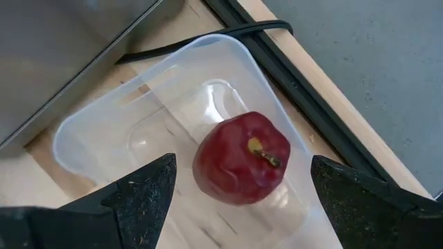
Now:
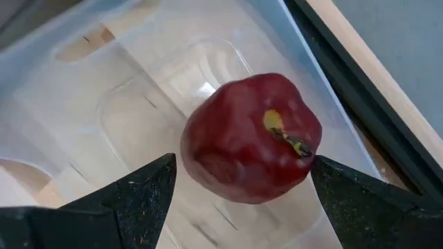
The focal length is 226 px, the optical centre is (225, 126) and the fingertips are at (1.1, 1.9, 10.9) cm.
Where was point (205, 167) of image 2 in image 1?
[215, 183]
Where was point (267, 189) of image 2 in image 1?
[255, 192]
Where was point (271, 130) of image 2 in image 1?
[254, 151]
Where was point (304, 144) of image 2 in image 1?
[277, 158]
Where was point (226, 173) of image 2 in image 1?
[228, 185]
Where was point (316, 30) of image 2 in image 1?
[293, 75]
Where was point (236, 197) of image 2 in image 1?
[235, 201]
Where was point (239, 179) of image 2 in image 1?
[236, 187]
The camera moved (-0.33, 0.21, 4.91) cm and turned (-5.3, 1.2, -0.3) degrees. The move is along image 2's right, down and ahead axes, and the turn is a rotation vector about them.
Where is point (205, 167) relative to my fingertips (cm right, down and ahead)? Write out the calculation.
Same point in image 1: (215, 183)
Lens distortion: small, but the parallax is too slight for a reliable depth
Estimated depth: about 11.0 cm
Right of the camera = (x - centre x) * depth / focal length = (205 - 225) * 11.0 / 226 = -1.0 cm
Down from the camera = (y - centre y) * depth / focal length = (167 - 126) * 11.0 / 226 = 2.0 cm
Offset = (right, down, depth) - fingertips = (-1.0, 2.0, 11.0) - (1.1, 1.9, 10.9) = (-2.1, 0.1, 0.1) cm
Between the fingers? maybe
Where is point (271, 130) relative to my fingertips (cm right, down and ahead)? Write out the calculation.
Same point in image 1: (254, 151)
Lens distortion: small
With the camera's turn undone = (254, 151) rotated by (5.3, -1.2, 0.3) degrees = (249, 130)
Parallax in x = 249 - 271 = -22 px
Pixels from centre = 249 - 225 = 24 px
Depth = (focal length * move right - pixels from centre * move ahead) / parallax = (226 * (-0.33) - 24 * 4.91) / (-22) = (-74.58 - 117.84) / (-22) = -192.42 / (-22) = 8.7 cm
Right of the camera = (x - centre x) * depth / focal length = (271 - 225) * 8.7 / 226 = 1.8 cm
Down from the camera = (y - centre y) * depth / focal length = (130 - 126) * 8.7 / 226 = 0.2 cm
Offset = (right, down, depth) - fingertips = (1.8, 0.2, 8.7) - (1.1, 1.9, 10.9) = (0.7, -1.7, -2.2) cm
Between the fingers? no
